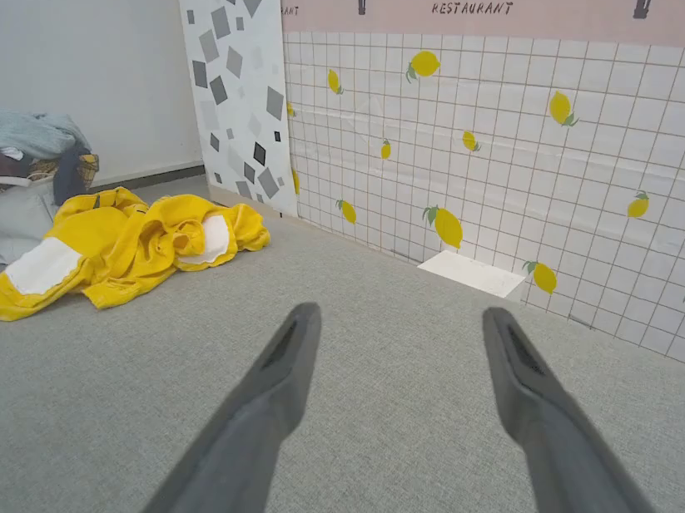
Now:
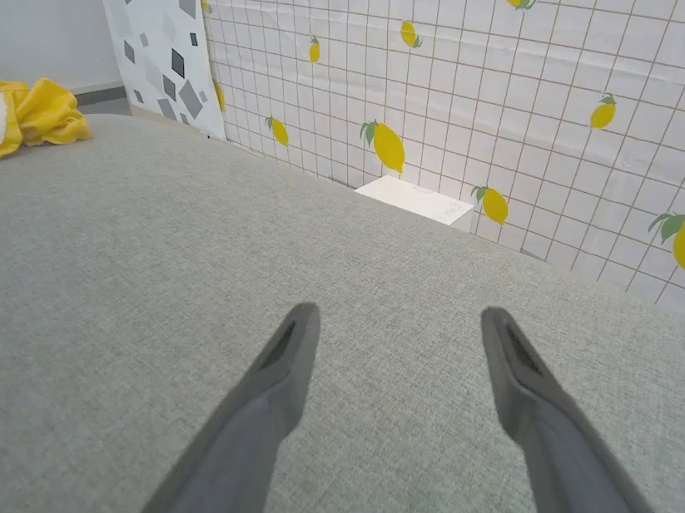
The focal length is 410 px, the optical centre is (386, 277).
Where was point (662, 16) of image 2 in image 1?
[684, 134]
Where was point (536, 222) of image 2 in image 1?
[582, 292]
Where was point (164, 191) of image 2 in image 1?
[348, 289]
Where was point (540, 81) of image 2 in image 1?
[583, 180]
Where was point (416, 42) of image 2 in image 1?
[476, 147]
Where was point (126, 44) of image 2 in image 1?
[213, 136]
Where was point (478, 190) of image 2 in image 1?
[528, 264]
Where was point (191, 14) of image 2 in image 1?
[277, 117]
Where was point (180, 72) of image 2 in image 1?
[260, 161]
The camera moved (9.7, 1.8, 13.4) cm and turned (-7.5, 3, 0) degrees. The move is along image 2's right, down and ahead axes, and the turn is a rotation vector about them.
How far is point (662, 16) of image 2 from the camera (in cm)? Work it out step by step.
Match in image 1: (684, 134)
Lens distortion: too large to triangulate
Depth by eye ≈ 51.4 cm
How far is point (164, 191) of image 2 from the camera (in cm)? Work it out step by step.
Match in image 1: (348, 289)
Lens distortion: small
Without the rotation = (348, 289) rotated by (7.5, -3, 0) degrees = (326, 235)
Disparity in x = 326 − 164 = 162 px
Pixels from centre = 326 − 386 = -60 px
Depth = (focal length × move right − pixels from centre × move ahead) / disparity = (410 × 9.7 − (-60) × 13.4) / 162 = (3977 − (-804)) / 162 = 4781 / 162 = 29.5 cm
